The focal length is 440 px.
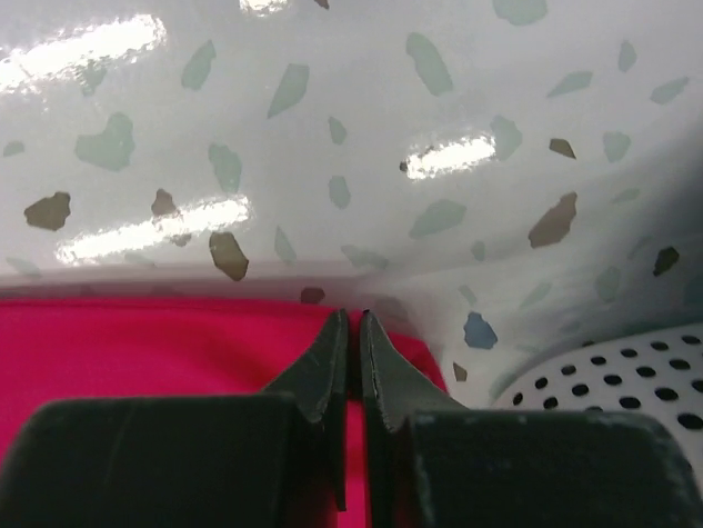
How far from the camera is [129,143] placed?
0.448 ft

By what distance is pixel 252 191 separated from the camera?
0.145 meters

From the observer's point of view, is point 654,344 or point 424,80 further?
point 654,344

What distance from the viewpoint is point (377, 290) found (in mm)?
166

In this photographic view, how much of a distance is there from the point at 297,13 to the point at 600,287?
14.4 centimetres

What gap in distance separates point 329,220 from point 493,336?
0.278 feet

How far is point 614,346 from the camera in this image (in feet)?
0.539

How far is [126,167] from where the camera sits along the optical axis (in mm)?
140

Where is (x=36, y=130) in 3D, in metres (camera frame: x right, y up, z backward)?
(-0.096, 0.041, -0.134)

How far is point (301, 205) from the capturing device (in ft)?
0.485

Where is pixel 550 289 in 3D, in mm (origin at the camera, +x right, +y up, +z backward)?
(77, -10, -167)

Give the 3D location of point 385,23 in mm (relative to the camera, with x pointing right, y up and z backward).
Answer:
(10, 66, -120)

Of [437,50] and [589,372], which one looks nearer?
[437,50]

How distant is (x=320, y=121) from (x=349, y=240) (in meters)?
0.042

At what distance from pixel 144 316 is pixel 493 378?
0.147m

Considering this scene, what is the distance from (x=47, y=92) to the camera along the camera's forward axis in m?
0.128

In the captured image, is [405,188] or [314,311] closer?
[405,188]

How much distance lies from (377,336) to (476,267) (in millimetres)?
62

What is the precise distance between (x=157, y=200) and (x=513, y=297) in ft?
0.441

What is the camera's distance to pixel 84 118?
0.434 ft

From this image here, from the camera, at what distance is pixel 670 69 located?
127 mm
